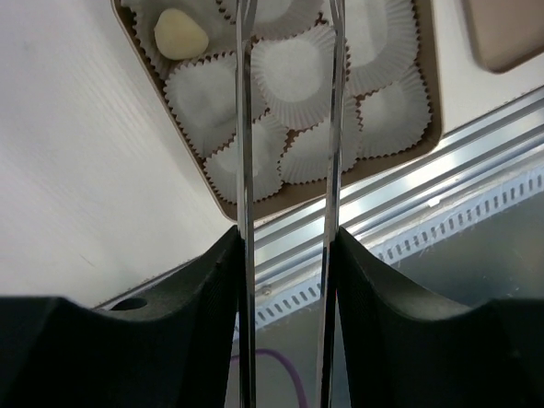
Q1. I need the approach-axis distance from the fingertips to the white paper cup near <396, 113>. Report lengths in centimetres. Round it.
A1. 16

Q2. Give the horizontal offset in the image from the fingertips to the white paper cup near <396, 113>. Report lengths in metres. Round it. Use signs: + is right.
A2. 0.09

